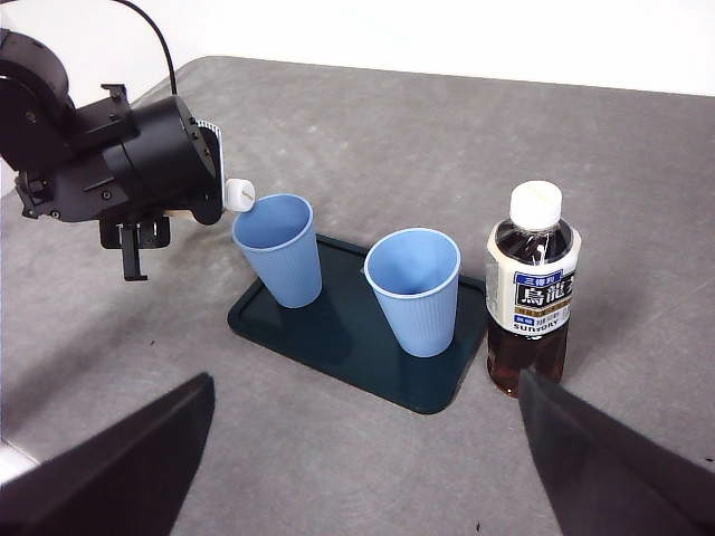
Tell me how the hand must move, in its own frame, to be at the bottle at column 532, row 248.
right 109 mm, down 37 mm, forward 209 mm
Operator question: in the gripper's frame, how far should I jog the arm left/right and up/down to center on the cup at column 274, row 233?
left 99 mm, down 91 mm
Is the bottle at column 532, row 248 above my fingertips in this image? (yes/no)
yes
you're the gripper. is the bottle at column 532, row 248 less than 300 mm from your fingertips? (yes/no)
yes
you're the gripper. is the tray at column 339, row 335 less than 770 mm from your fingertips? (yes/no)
yes
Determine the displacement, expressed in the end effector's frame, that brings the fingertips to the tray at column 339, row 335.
left 28 mm, down 183 mm, forward 355 mm
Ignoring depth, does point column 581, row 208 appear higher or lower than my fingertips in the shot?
higher
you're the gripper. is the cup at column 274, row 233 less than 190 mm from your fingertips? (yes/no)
no
